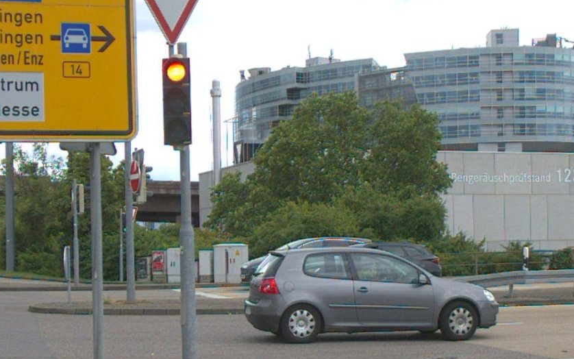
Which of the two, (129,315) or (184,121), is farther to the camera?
(129,315)

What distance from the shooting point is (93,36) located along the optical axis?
36.7 ft

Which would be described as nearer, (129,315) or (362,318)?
(362,318)

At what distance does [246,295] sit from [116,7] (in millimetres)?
6828

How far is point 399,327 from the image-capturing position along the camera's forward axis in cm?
1751

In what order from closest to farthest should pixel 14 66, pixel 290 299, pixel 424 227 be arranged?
1. pixel 14 66
2. pixel 290 299
3. pixel 424 227

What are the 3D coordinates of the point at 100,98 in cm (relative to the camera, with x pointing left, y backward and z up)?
(188, -1114, 77)

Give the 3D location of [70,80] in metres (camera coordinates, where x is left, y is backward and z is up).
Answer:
(2.16, -11.04, 0.94)

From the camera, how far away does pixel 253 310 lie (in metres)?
17.0

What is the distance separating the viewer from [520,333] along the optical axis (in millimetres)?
18912

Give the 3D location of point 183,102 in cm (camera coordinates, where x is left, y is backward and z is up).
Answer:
(110, -1186, 78)

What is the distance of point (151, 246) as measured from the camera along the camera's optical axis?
179 ft

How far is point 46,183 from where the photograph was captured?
215 feet

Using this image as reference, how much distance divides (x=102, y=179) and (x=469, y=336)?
41.3 meters

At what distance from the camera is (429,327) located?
17.5m

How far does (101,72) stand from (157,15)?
132 cm

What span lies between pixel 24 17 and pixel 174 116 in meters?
1.84

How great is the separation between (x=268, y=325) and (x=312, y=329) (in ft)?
2.36

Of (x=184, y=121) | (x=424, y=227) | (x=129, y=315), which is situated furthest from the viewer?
(x=424, y=227)

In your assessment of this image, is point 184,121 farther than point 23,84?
Yes

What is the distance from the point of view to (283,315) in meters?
17.1

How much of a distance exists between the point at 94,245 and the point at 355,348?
4179cm

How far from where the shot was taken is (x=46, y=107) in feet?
35.9
